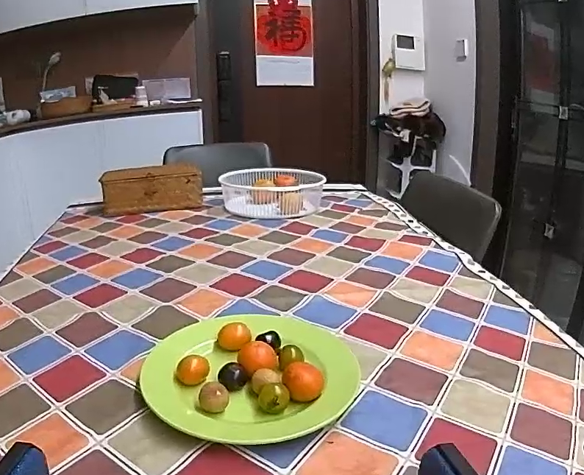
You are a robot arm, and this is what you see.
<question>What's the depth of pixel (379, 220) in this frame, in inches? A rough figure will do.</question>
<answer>About 41 inches.</answer>
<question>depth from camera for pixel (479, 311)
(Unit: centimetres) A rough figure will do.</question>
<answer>About 62 centimetres.</answer>
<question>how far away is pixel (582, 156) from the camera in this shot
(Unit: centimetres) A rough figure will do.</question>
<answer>About 149 centimetres.</answer>
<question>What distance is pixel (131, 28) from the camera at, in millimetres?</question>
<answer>About 2093 millimetres.</answer>
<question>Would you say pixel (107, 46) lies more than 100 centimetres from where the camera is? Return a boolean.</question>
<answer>True</answer>
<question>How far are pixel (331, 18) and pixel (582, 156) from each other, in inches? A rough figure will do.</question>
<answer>About 64 inches.</answer>
